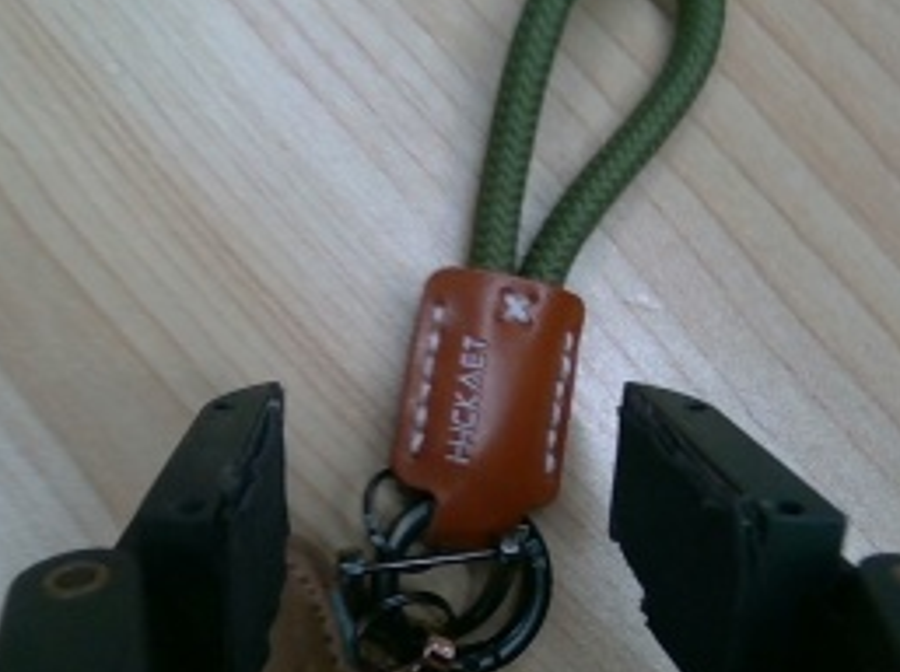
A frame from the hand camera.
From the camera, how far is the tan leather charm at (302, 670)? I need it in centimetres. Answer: It's roughly 11.4cm from the lens.
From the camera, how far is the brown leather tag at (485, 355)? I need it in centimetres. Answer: It's roughly 10.9cm from the lens.
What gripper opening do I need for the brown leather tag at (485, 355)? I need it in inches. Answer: Something like 1.0in.
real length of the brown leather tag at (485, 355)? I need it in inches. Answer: around 1.6in
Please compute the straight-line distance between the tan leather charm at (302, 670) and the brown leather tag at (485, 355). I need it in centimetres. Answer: Somewhere around 5.4cm.
